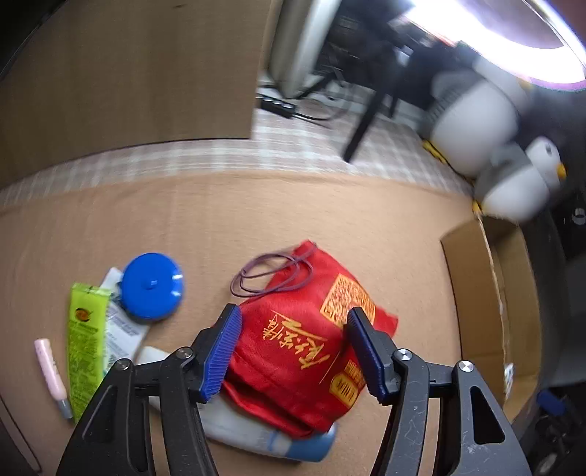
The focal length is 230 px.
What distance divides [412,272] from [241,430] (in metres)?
0.205

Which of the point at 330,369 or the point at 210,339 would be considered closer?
the point at 210,339

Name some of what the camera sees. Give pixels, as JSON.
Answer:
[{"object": "toy penguins", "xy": [487, 146]}]

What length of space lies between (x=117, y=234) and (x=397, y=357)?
213 mm

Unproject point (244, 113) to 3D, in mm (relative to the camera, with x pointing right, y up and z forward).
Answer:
(-50, 137, 194)

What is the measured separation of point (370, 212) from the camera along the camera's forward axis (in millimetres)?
220

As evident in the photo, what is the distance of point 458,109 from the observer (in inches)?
9.27

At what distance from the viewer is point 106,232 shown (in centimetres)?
14.8

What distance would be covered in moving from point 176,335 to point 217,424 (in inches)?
2.70

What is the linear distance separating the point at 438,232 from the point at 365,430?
0.234 metres

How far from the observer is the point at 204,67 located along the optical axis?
0.460 feet

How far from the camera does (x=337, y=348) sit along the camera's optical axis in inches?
4.43

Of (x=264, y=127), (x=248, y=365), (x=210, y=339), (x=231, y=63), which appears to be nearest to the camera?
(x=210, y=339)

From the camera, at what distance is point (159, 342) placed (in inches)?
5.19

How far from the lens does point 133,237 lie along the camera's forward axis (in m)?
0.154

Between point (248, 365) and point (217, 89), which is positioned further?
point (217, 89)

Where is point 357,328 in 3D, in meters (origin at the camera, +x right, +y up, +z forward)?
(0.030, -0.037, 0.099)

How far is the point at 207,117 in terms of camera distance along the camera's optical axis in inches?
7.39
